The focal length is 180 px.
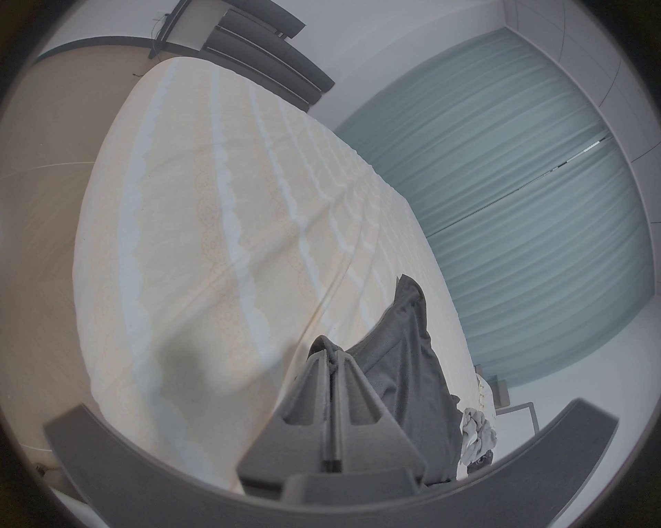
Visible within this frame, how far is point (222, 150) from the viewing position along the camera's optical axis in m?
0.15

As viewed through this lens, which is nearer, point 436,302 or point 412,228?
point 436,302

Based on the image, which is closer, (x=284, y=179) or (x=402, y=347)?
(x=284, y=179)

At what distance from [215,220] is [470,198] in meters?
1.72

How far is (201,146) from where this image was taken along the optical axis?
12.9 cm

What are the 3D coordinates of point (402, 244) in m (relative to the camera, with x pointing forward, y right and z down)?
(0.504, 0.216, -0.056)

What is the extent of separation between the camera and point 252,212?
0.15 metres

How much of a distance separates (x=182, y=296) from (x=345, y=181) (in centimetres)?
34.7

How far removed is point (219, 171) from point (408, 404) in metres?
0.35

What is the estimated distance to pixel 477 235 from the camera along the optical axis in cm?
119.2

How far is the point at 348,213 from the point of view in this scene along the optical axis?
0.957 ft

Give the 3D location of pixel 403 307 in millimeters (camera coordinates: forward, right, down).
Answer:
(271, 118, 71)

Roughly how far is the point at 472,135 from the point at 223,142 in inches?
74.73

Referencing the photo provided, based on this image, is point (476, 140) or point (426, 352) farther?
point (476, 140)

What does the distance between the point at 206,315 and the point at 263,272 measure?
5.4 centimetres

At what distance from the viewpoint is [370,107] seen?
5.115 feet

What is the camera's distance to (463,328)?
4.275 feet

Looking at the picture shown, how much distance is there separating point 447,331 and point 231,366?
0.72 metres

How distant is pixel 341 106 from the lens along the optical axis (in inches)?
61.87

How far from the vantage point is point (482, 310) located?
1.20 meters

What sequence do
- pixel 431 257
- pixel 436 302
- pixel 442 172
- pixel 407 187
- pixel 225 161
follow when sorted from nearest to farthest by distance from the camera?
pixel 225 161, pixel 436 302, pixel 431 257, pixel 442 172, pixel 407 187

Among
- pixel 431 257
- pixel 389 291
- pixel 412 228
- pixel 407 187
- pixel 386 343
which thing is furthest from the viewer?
pixel 407 187

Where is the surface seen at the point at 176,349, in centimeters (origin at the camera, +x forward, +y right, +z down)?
(7.3, -8.5, 4.7)
